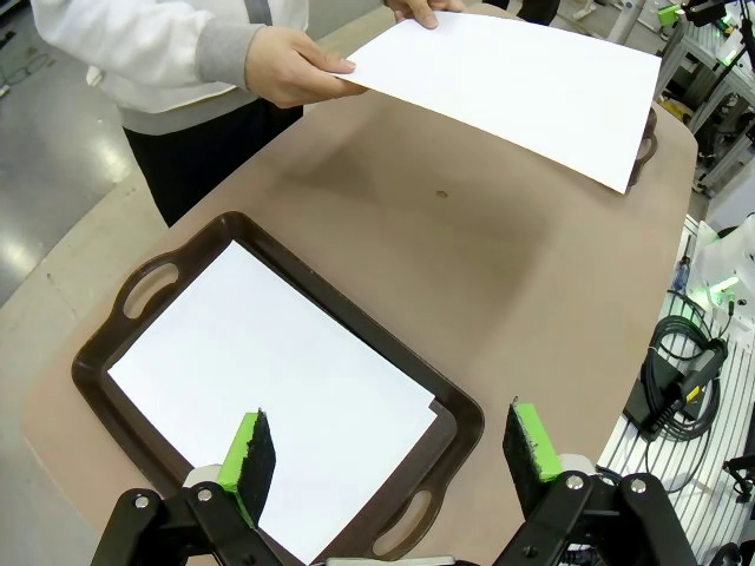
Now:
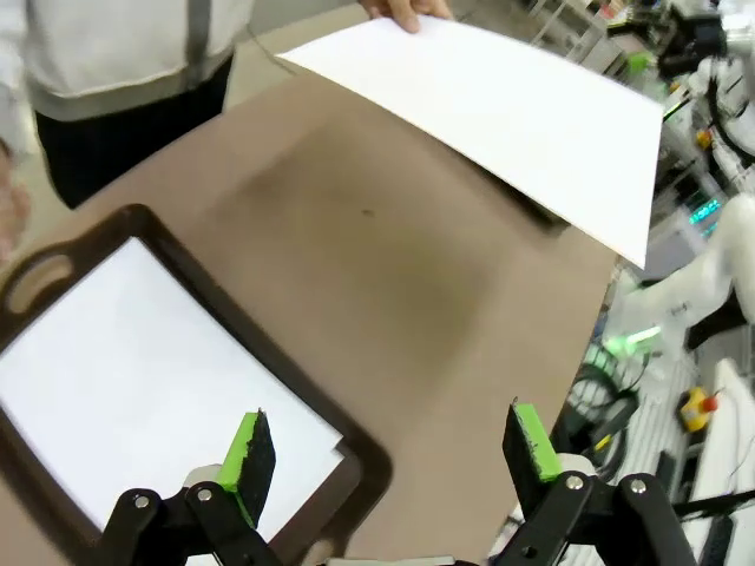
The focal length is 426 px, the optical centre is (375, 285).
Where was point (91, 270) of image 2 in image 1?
[198, 273]
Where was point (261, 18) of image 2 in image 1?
[316, 25]
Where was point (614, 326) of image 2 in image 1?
[696, 277]
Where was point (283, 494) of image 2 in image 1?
[384, 451]
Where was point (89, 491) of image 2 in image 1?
[207, 463]
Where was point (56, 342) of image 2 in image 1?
[171, 338]
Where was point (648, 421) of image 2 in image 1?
[739, 370]
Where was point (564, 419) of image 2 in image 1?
[654, 372]
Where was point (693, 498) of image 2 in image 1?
out of view
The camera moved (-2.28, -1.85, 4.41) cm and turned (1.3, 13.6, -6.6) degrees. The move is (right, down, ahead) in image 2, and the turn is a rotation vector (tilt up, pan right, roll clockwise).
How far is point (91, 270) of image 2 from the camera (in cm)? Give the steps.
In image 1: (198, 273)
Lens distortion: too large to triangulate
Estimated depth ≈ 36.7 cm
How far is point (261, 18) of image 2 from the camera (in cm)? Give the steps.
In image 1: (316, 25)
Lens distortion: too large to triangulate
Estimated depth ≈ 196.0 cm
